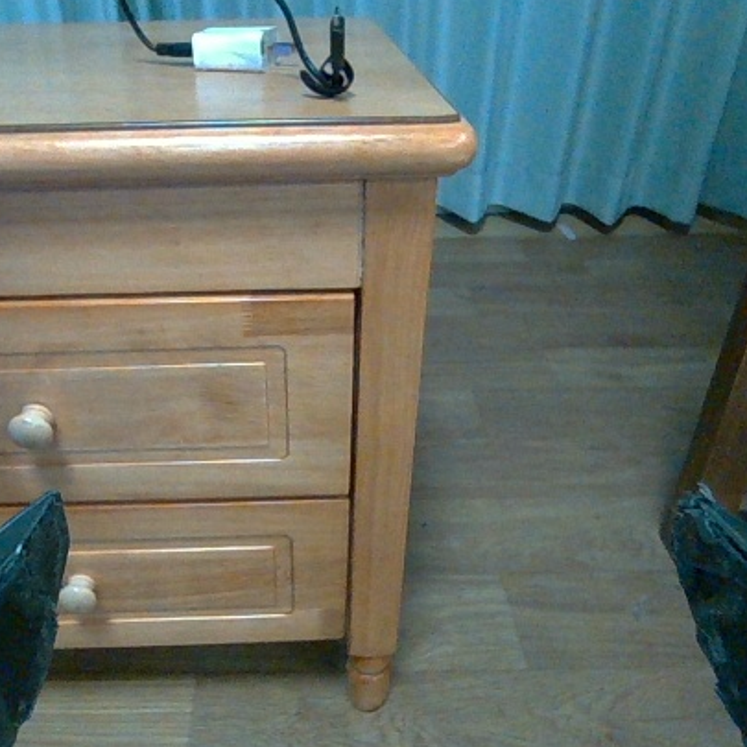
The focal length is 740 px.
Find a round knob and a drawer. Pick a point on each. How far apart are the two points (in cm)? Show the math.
Round knob: pixel (30, 428), depth ≈ 41.7 cm
Drawer: pixel (170, 397), depth ≈ 43.0 cm
Gap across the image ≈ 8.0 cm
Depth gap = 43.0 - 41.7 = 1.3 cm
Straight-line distance = √(gap across the image² + depth gap²) = √(8.0² + 1.3²) = 8.1 cm
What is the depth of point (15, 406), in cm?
43.1
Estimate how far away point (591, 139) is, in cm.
133.9
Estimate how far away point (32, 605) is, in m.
0.090
